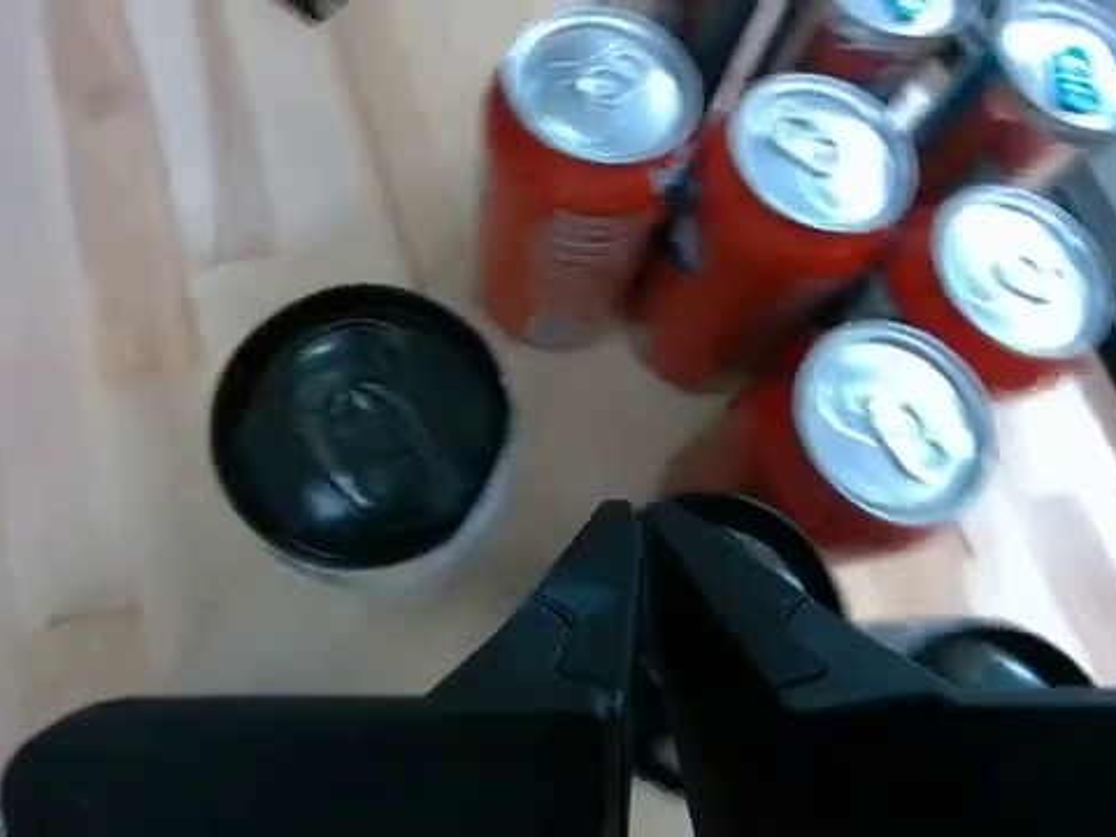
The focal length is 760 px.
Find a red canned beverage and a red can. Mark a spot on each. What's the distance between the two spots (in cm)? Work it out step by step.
Red canned beverage: pixel (1000, 277), depth ≈ 21.5 cm
Red can: pixel (1059, 101), depth ≈ 22.5 cm
Offset across the image ≈ 6.0 cm
Depth offset = 22.5 - 21.5 = 1.0 cm
Total distance = √(offset across the image² + depth offset²) = √(6.0² + 1.0²) = 6.1 cm
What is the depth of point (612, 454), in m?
0.31
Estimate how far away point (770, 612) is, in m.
0.07
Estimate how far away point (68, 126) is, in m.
0.36
